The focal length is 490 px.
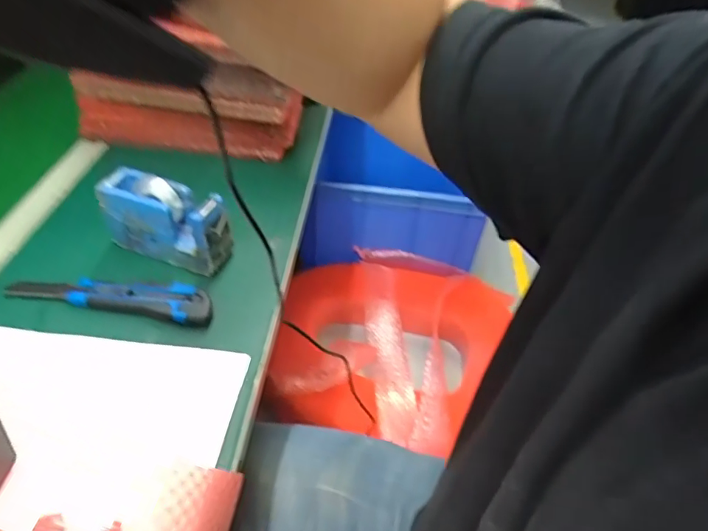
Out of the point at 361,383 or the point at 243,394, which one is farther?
the point at 361,383

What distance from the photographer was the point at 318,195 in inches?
51.34

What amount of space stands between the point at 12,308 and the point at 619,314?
530 mm

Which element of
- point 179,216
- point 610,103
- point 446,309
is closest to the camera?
point 610,103

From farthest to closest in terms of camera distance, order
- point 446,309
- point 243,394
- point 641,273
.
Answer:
1. point 446,309
2. point 243,394
3. point 641,273

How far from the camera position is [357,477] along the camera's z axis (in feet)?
1.662

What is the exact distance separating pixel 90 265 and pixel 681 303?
1.876 feet

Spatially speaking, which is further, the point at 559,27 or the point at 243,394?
the point at 243,394

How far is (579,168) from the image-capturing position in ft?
0.764

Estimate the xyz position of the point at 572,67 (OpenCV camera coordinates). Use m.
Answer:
(0.105, -0.095, 0.236)

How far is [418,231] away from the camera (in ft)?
4.515

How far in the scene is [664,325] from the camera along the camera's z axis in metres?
0.188

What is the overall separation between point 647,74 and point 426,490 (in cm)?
42.3

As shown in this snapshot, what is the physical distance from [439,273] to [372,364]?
15.27 inches

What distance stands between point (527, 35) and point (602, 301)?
0.460ft

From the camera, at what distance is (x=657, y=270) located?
0.195 metres

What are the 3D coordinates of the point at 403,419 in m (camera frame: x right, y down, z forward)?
(0.111, 0.347, 1.112)

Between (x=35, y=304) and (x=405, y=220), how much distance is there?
3.253 ft

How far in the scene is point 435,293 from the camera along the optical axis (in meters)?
1.400

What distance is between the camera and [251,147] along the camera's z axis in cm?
69.3

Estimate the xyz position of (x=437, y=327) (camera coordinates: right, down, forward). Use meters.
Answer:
(0.231, 0.170, 1.359)

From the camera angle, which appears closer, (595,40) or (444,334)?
(595,40)

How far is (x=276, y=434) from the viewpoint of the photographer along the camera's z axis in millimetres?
597
